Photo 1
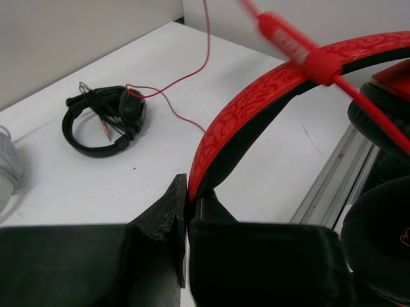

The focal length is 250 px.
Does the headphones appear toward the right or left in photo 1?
Left.
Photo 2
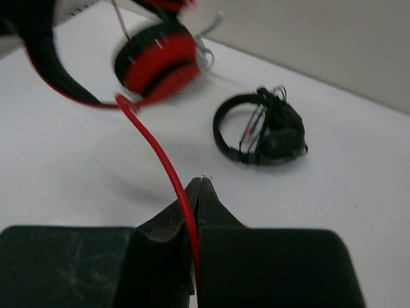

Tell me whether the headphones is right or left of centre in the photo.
Right.
